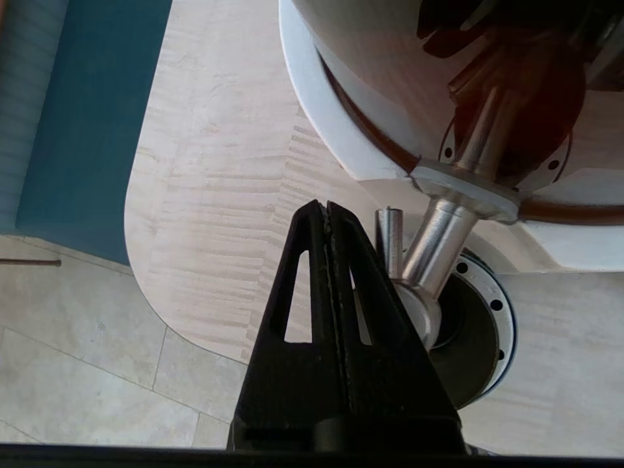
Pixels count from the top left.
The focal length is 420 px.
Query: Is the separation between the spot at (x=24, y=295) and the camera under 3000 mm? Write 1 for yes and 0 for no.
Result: 1
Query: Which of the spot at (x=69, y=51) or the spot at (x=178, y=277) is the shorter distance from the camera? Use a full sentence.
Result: When the spot at (x=69, y=51) and the spot at (x=178, y=277) are compared by distance to the camera, the closer is the spot at (x=178, y=277).
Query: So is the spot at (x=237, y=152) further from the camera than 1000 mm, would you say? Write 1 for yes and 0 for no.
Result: 0
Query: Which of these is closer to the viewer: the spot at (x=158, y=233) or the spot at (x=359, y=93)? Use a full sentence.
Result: For the spot at (x=158, y=233) versus the spot at (x=359, y=93), closer to the camera is the spot at (x=359, y=93).
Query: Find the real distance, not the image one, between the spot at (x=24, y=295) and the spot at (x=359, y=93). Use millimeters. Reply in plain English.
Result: Straight-line distance, the spot at (x=24, y=295) to the spot at (x=359, y=93): 1811 mm.
